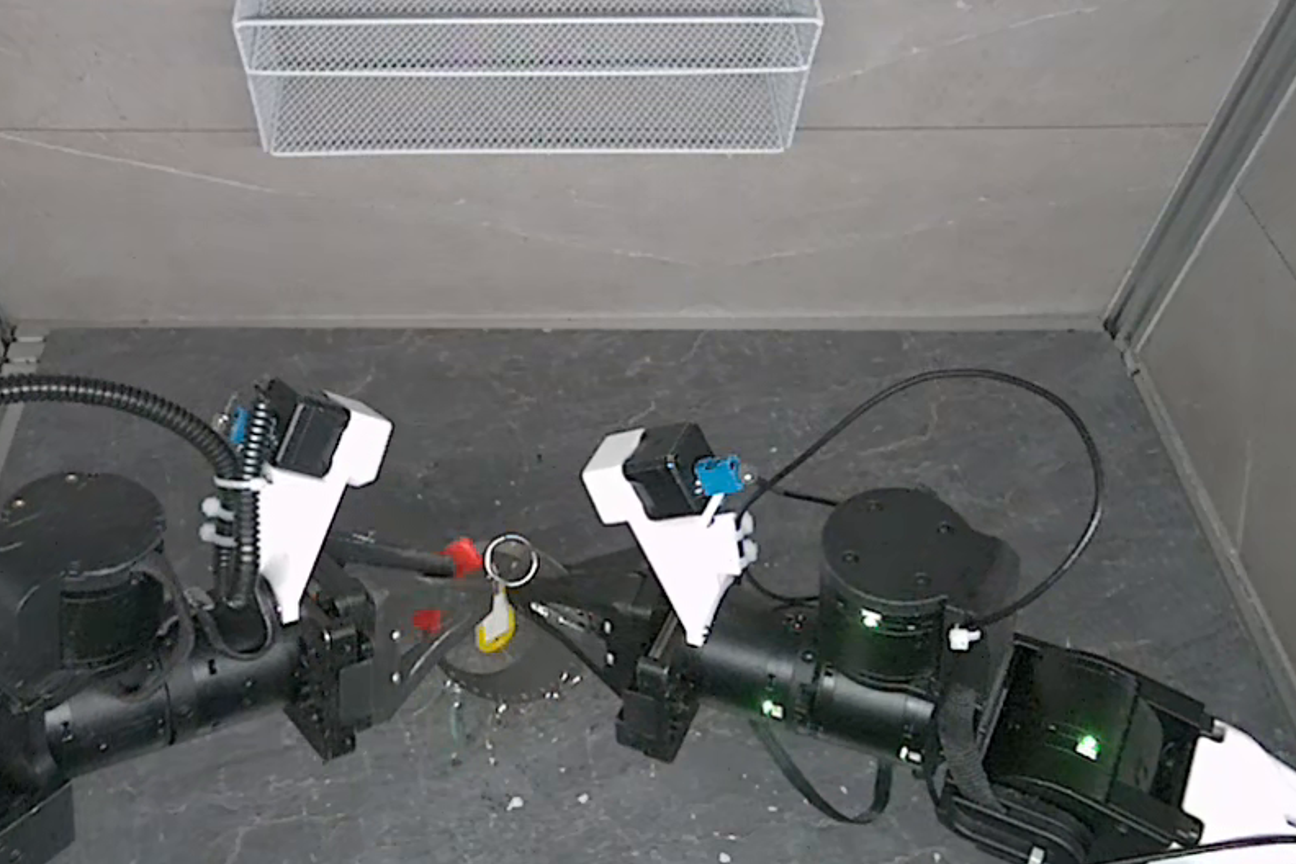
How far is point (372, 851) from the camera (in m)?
0.89
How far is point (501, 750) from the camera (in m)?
0.94
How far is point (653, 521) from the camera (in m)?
0.50
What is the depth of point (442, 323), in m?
1.23
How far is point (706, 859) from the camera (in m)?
0.89
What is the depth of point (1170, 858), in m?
0.44
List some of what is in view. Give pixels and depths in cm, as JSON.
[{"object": "white wire mesh basket", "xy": [693, 56], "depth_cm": 90.0}]
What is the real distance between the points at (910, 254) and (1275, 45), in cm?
34.4
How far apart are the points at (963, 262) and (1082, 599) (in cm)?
36.3
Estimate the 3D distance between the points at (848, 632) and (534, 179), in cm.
75.1
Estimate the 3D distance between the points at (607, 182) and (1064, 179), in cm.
42.9
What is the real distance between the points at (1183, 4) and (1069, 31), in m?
0.09
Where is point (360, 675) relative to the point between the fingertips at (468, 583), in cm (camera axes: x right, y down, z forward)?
-4.2, 2.9, -7.0
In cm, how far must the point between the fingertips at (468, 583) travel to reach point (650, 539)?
10.5
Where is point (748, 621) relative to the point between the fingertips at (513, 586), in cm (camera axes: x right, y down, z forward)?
10.3, 0.6, -6.7
